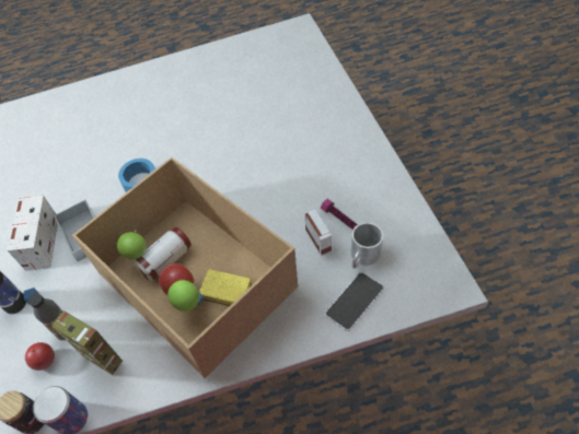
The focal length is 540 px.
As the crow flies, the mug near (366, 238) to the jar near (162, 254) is 49cm.
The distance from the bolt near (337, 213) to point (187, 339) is 47cm.
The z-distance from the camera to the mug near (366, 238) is 132cm.
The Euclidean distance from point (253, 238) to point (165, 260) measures 22cm.
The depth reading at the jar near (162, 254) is 126cm.
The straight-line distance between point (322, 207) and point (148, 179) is 43cm.
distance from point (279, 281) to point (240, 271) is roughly 16cm
